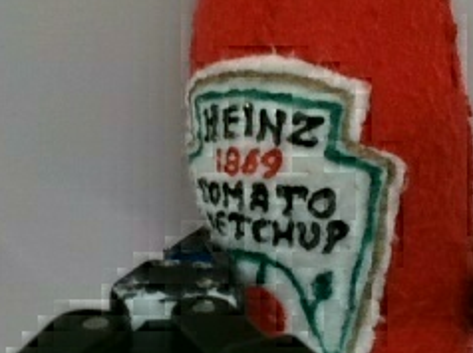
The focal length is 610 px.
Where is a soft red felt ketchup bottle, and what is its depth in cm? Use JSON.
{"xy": [338, 102], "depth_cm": 13.9}
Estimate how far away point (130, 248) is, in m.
0.182
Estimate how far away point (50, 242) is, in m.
0.181
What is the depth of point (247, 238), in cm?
14.2
